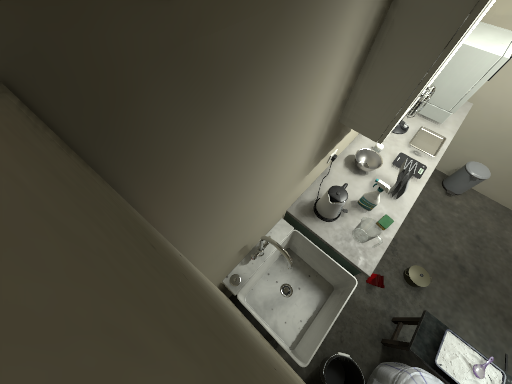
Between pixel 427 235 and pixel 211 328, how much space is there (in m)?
2.95

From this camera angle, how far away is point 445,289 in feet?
6.69

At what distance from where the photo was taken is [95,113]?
0.23 m

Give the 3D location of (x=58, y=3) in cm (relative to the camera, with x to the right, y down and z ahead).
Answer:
(-15.2, -14.5, 16.2)

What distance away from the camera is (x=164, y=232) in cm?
46.8

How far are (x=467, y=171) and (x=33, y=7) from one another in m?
3.36

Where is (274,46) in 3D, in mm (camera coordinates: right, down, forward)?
(33, -257, 371)

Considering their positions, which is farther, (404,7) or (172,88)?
(404,7)

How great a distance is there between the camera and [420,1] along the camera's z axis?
0.59 m

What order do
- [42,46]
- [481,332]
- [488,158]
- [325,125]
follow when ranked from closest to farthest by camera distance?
[42,46], [325,125], [481,332], [488,158]

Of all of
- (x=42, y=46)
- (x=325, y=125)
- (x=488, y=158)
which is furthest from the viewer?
(x=488, y=158)

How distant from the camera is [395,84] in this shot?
0.76 meters

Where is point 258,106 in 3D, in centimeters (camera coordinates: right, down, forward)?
(0.5, -18.1, 44.5)

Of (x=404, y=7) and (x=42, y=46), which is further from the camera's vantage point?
(x=404, y=7)

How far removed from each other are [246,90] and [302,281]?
1.46 m

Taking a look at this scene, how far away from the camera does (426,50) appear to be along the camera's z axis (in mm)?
648

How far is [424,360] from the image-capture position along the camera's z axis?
1.39m

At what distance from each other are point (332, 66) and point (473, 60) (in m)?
1.74

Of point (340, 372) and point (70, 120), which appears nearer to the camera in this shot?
point (70, 120)

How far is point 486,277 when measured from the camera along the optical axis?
2108 millimetres

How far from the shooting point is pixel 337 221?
1.39 m

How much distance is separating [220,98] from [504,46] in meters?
2.31

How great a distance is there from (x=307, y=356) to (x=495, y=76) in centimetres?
286.7
